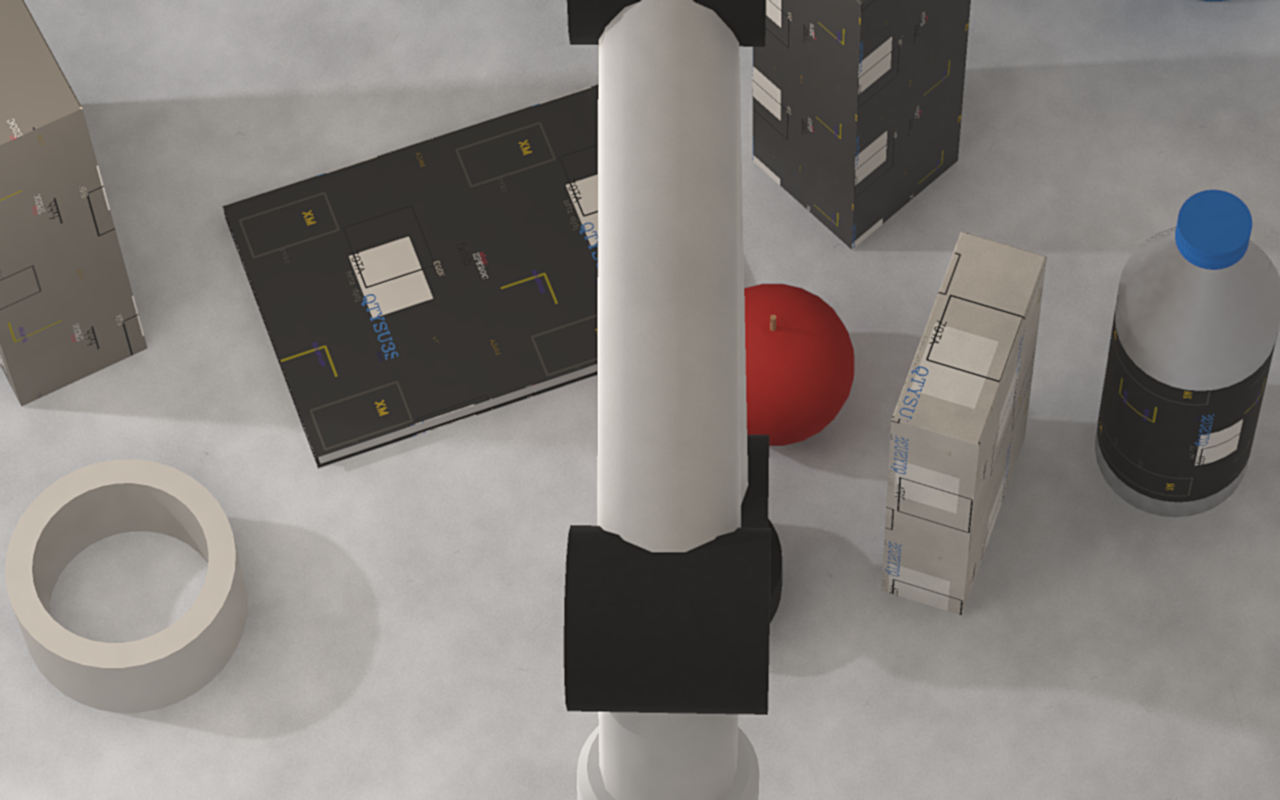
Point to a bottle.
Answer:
(1188, 360)

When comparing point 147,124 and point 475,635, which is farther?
point 147,124

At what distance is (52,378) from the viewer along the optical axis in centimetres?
189.9

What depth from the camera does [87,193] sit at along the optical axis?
5.865 feet

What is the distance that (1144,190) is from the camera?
1944 millimetres

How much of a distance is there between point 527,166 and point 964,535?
0.987 ft

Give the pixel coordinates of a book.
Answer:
[432,276]

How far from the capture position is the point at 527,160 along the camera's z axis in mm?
1946

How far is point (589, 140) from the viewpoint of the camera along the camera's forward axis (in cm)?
195.0

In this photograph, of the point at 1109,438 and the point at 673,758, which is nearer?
the point at 673,758

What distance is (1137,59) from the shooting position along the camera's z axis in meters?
1.98

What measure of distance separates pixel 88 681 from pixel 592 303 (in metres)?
0.29

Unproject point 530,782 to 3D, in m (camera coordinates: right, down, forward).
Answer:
(-0.047, 0.164, 1.816)

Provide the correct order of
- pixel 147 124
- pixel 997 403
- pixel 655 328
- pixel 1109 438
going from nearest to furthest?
1. pixel 655 328
2. pixel 997 403
3. pixel 1109 438
4. pixel 147 124

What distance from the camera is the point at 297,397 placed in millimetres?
1892

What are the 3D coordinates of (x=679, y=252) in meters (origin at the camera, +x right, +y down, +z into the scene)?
(0.011, -0.043, 1.221)

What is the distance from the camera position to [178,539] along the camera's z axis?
6.147ft

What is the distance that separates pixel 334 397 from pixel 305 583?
88 mm

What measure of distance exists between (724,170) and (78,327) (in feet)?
2.29
